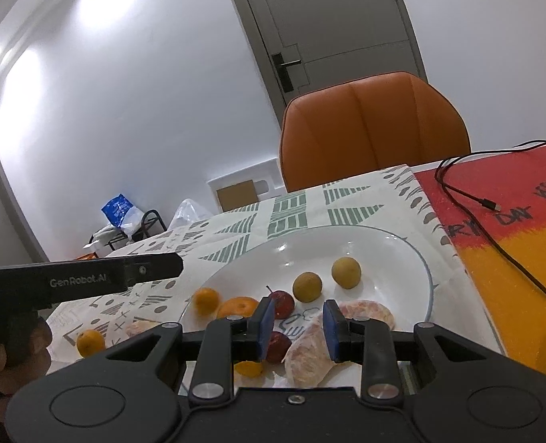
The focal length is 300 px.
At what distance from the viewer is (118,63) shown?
5.197ft

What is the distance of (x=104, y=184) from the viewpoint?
6.545ft

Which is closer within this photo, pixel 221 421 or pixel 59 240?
pixel 221 421

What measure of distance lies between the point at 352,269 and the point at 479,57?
3.543 ft

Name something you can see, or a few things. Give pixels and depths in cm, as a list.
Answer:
- white plate (416,266): 20.3 cm
- orange chair (372,130): 71.9 cm
- bench (248,226): 46.8 cm

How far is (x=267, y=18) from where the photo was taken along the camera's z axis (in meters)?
1.39

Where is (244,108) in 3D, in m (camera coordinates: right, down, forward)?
(-0.171, -0.655, 1.646)

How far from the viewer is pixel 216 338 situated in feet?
0.26

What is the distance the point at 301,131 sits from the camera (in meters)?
0.70

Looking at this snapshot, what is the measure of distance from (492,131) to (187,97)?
1619 mm

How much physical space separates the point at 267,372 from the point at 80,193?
96.79 inches

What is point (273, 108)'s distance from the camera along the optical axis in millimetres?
1623

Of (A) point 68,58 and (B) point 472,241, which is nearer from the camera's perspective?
(B) point 472,241

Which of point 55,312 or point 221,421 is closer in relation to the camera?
point 221,421

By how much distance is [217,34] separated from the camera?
1464mm

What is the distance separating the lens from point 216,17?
4.637ft

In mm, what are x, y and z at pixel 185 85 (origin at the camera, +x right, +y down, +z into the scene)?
(-535, -819, 1622)

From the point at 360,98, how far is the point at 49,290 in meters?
0.78
